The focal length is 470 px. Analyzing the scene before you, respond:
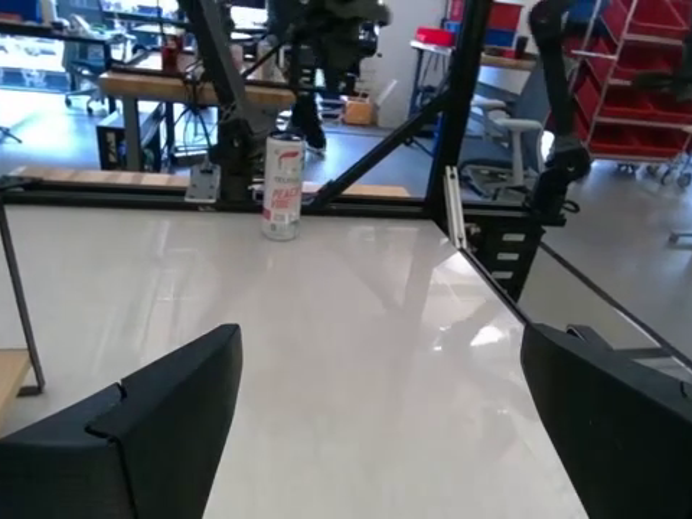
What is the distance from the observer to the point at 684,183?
4.73 metres

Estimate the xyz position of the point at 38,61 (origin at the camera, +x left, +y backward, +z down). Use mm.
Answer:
(2438, -3636, -1569)

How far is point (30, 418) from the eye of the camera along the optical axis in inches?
14.93

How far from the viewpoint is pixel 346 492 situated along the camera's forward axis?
365 mm

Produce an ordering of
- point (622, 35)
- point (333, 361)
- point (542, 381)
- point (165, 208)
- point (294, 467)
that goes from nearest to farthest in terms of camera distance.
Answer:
point (542, 381)
point (294, 467)
point (333, 361)
point (165, 208)
point (622, 35)

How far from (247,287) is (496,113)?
3.49 metres

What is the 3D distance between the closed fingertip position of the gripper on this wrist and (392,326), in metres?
0.48

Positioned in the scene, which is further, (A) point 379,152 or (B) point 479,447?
(A) point 379,152

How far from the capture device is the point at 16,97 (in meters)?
3.84

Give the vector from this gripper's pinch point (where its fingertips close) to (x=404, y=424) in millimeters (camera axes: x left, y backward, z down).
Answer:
(-46, -328, 135)

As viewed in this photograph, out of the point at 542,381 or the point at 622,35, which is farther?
the point at 622,35

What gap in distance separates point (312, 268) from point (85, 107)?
4.12 m

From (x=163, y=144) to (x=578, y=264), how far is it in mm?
2607

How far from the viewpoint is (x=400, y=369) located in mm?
509

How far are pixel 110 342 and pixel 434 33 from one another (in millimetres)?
5559

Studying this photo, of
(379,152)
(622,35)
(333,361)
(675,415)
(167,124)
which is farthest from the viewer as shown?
(622,35)

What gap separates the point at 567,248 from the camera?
296.0 cm

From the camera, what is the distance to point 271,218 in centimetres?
73.6

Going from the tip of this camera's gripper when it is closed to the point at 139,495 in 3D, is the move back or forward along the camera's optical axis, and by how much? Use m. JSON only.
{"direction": "back", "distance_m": 0.047}

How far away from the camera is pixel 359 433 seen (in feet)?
1.38

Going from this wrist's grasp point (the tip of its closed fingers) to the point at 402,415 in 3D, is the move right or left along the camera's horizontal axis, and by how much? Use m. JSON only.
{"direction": "right", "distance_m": 0.046}

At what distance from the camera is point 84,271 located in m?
0.59

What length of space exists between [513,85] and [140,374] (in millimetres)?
5159

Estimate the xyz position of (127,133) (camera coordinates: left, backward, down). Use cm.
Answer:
(93.9, -198.8, -54.2)

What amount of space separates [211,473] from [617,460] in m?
0.07

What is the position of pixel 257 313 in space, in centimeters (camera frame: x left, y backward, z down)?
(10.8, -56.4, 6.6)
